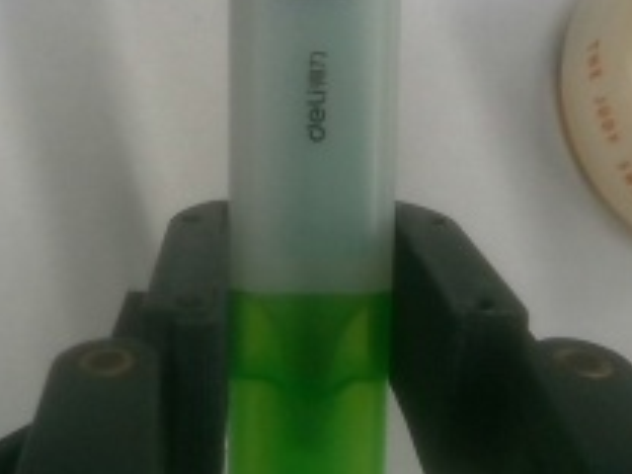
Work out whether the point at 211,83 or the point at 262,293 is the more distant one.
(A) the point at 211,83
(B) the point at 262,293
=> (A) the point at 211,83
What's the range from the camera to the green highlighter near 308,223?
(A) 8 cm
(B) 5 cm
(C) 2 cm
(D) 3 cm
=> (A) 8 cm
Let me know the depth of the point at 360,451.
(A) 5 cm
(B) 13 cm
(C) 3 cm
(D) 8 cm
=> (D) 8 cm
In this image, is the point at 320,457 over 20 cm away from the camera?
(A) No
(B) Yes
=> (A) No
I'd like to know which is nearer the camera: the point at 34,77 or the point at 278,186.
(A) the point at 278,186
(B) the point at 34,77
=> (A) the point at 278,186
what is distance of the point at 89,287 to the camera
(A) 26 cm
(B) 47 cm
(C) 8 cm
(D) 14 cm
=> (D) 14 cm
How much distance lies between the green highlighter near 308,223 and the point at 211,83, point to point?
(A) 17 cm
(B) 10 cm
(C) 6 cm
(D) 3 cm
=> (B) 10 cm
